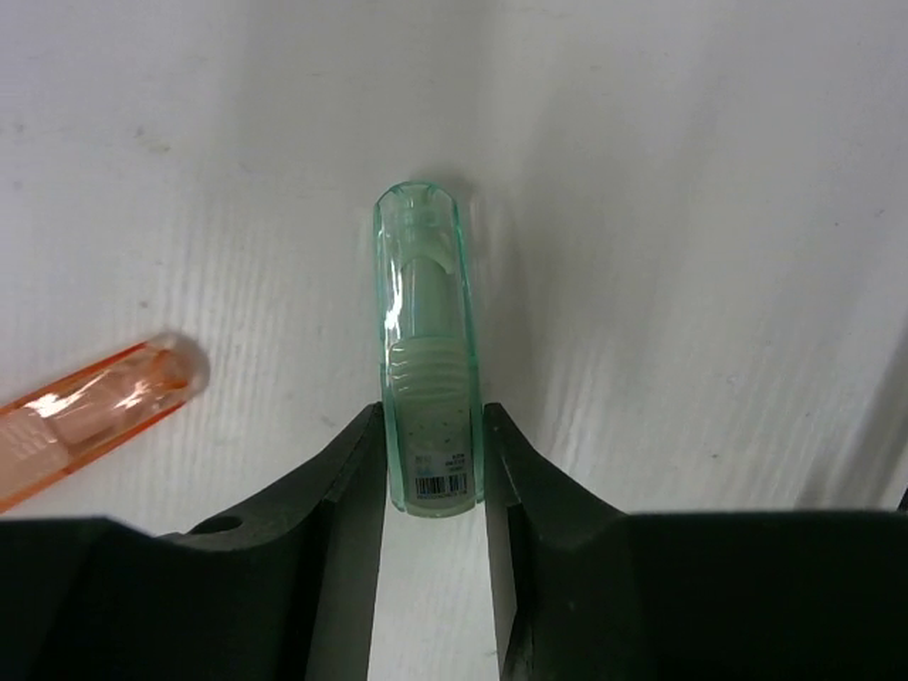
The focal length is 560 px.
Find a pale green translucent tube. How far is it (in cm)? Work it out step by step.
Pixel: (430, 368)
Opposite edges: (414, 181), (440, 516)
Size in pixels = √((440 − 414)² + (516 − 181)²) = 336 px
Actual size ≈ 8.4 cm
Depth = focal length × actual size ÷ size in pixels = 560 × 8.4 ÷ 336 = 14.0 cm
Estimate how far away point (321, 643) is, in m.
0.07
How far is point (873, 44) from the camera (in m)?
0.13
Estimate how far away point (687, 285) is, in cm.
14.7
